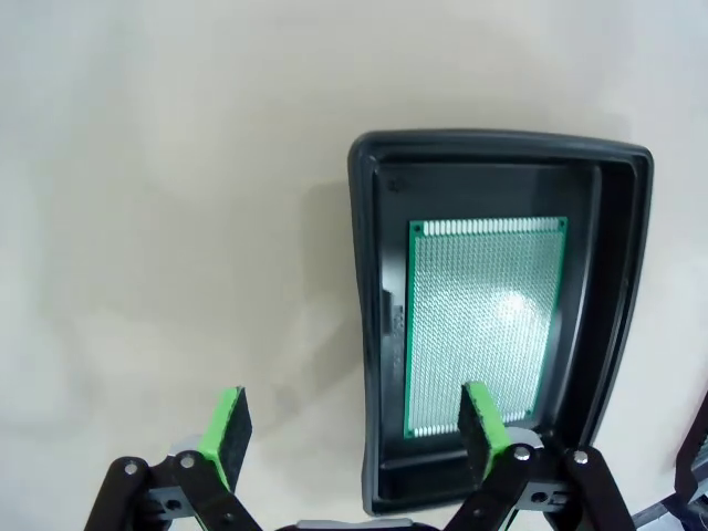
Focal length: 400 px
[request] How far is the surface at x=85, y=87 from where the picture was taken? Round it.
[reply] Around 5 in.
[request] At what distance from the camera does the surface at x=300, y=189 appear? Round it.
[reply] 6 in or so.
[request] Could you estimate how far the surface at x=305, y=349 is from the camera? Round it.
[reply] About 7 in from the camera.
[request] Tell me the distance from the camera to the surface at x=212, y=345. Round it.
[reply] It's 7 in away.
[request] Could you estimate how far the surface at x=210, y=289 is from the camera? Round it.
[reply] It's roughly 7 in from the lens.
[request] Given 17 in, is the surface at x=354, y=308 nearer the camera than that?
[reply] Yes
[request] Looking at this photo, what's the depth of the surface at x=194, y=269? Round it.
[reply] About 6 in.
[request] Please give distance of the surface at x=305, y=349 from the surface at x=210, y=289. Round it.
[reply] roughly 2 in
